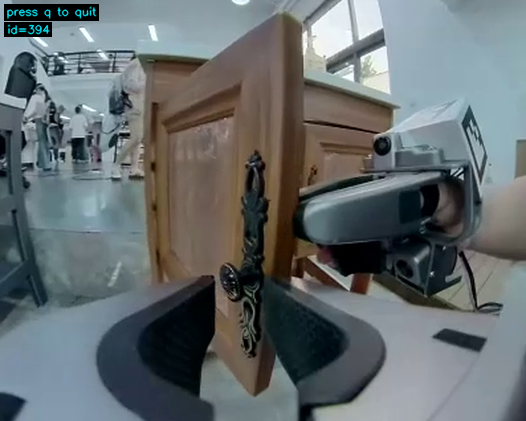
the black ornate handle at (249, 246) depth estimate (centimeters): 11.7
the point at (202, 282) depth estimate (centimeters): 9.8
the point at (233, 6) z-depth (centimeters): 414.0
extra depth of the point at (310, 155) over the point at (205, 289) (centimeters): 28.5
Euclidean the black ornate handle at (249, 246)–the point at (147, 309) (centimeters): 6.4
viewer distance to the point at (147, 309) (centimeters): 6.7
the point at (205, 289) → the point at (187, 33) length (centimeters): 750.7
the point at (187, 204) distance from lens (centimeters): 18.3
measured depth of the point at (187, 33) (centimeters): 454.3
